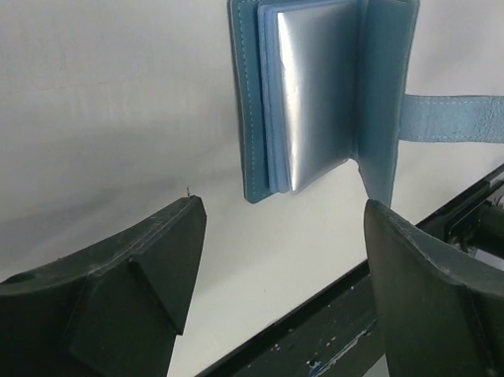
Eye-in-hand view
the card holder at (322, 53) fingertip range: 3 inches
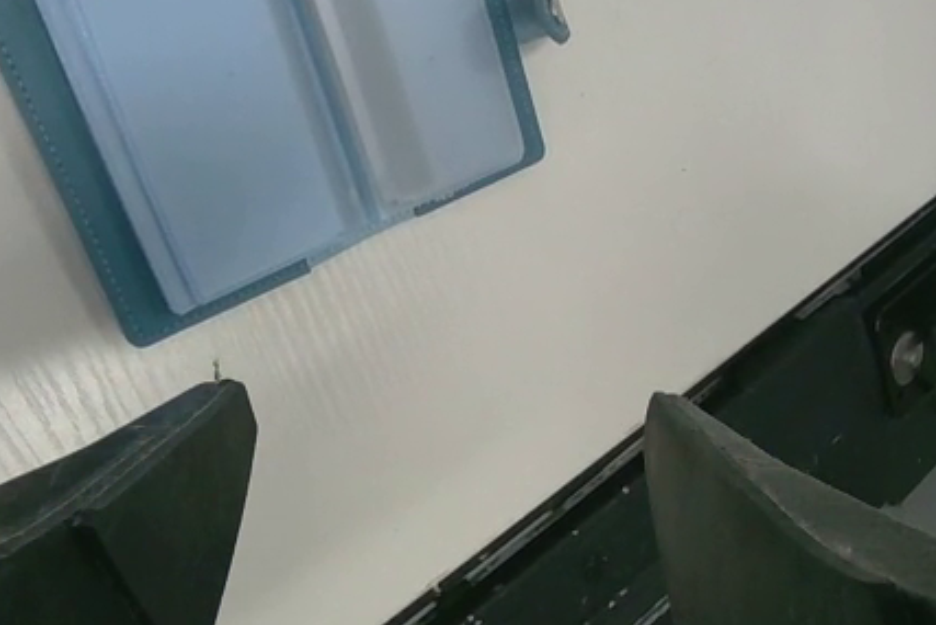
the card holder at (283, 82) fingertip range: 6 inches
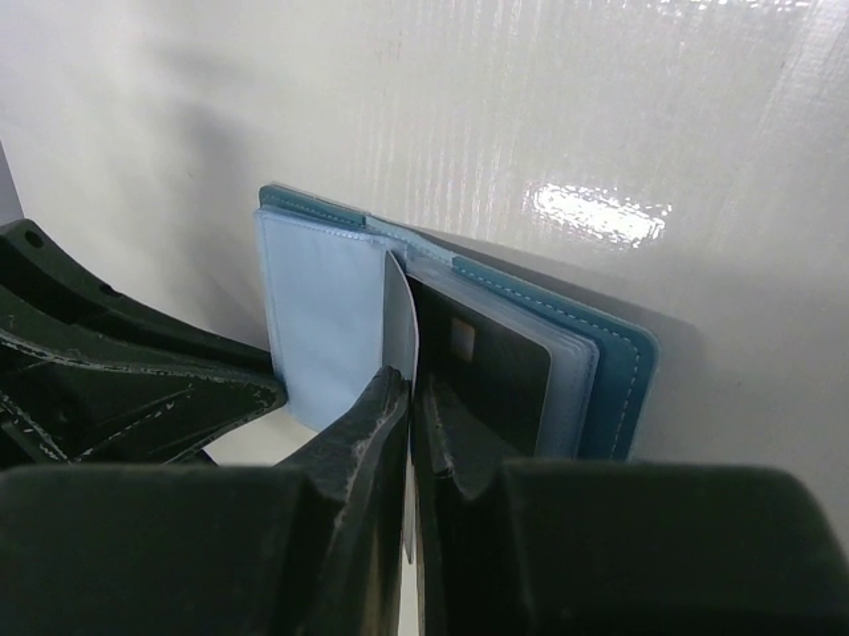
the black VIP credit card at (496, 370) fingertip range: 1 inch
